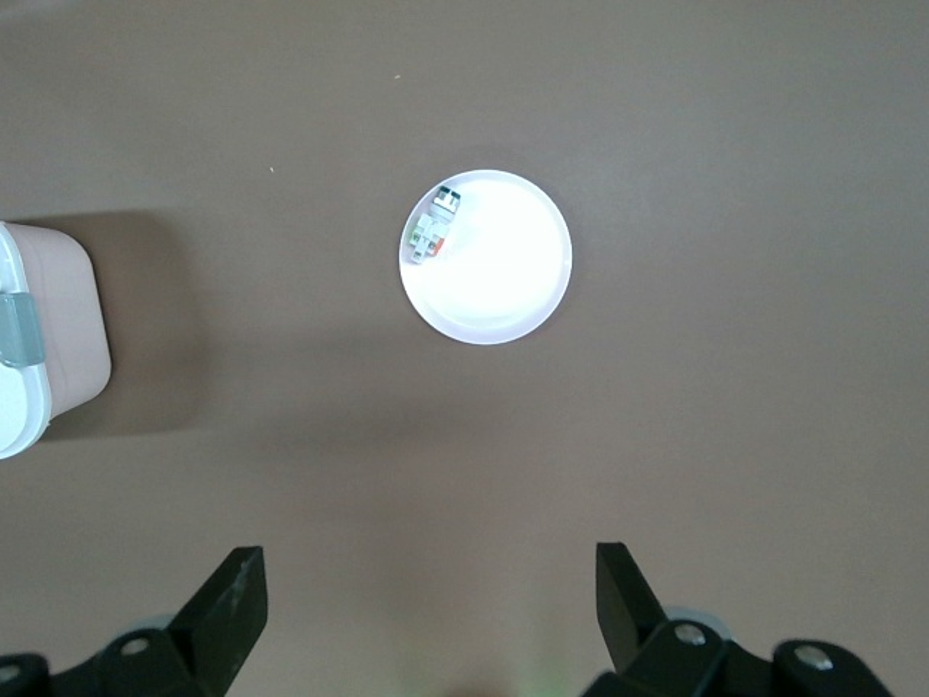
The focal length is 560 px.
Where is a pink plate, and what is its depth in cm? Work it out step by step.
Pixel: (508, 298)
Endpoints: (398, 257), (572, 257)
Size in the image = 572 − 398 = 174 px
True size ≈ 18.7 cm
Distance = focal length × true size ÷ size in the image = 560 × 18.7 ÷ 174 = 60.2 cm
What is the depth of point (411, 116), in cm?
59.5
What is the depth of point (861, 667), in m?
0.09
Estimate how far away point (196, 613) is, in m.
0.12
